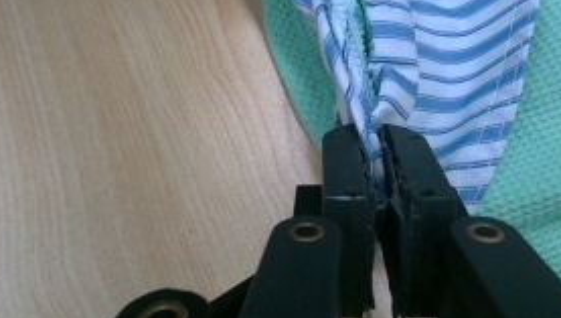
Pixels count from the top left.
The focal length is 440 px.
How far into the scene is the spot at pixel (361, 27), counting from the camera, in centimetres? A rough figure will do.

11 centimetres

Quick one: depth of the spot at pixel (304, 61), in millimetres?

142 millimetres

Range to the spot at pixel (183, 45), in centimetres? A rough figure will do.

15 centimetres

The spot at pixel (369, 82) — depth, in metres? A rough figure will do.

0.10 metres

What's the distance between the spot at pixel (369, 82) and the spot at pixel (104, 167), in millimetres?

83 millimetres

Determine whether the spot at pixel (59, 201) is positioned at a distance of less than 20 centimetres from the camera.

yes

